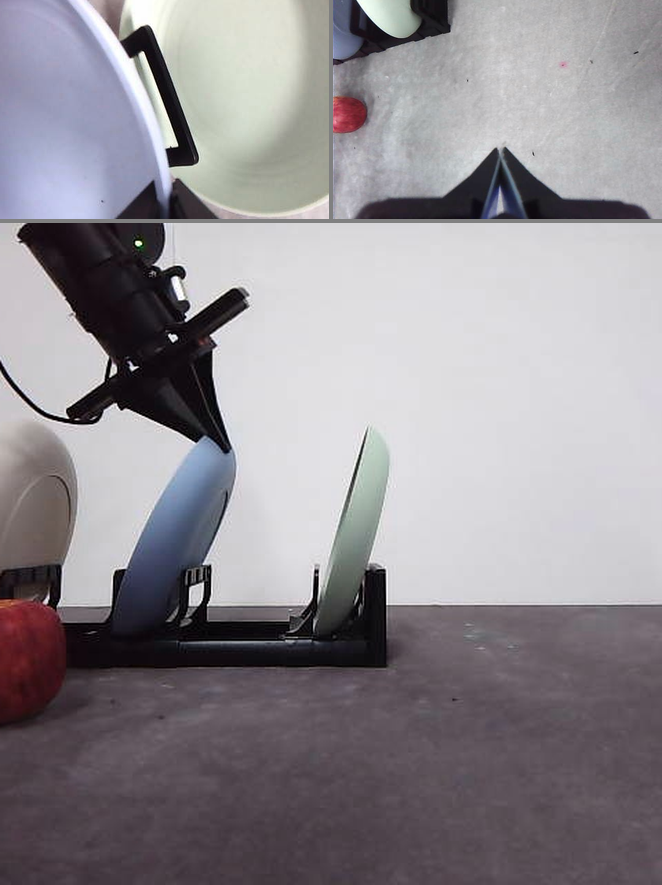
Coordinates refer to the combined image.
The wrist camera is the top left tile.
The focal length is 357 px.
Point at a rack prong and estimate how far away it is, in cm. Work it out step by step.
Location: (164, 98)
Edge pixels: (134, 30), (187, 165)
Span in the image = √((187 − 134)² + (165 − 30)²) = 145 px
Actual span ≈ 10.7 cm
Depth = focal length × actual span ÷ span in the image = 357 × 10.7 ÷ 145 = 26.3 cm
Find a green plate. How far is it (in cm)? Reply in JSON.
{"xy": [271, 63], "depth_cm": 23.9}
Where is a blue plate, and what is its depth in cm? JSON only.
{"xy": [27, 119], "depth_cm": 17.3}
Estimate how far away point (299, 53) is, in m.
0.227
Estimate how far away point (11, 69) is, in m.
0.167
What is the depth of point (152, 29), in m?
0.261
